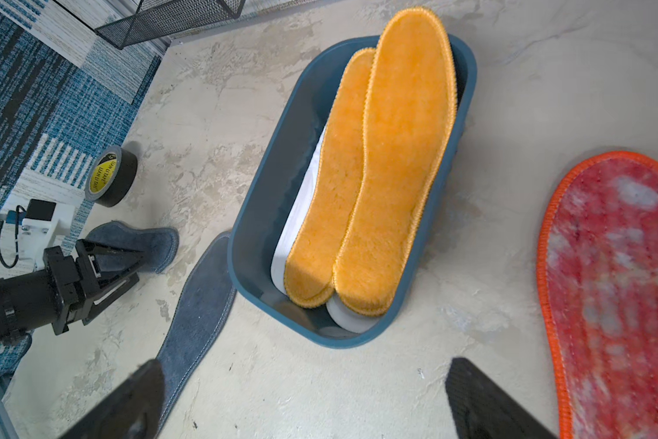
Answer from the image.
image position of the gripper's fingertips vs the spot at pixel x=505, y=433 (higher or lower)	Higher
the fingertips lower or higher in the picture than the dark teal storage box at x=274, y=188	Lower
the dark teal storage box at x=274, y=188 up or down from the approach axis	Down
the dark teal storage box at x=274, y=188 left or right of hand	Left
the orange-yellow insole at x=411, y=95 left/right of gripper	Right
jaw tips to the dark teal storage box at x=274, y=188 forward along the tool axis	220 mm
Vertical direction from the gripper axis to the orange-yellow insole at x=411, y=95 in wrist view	Up
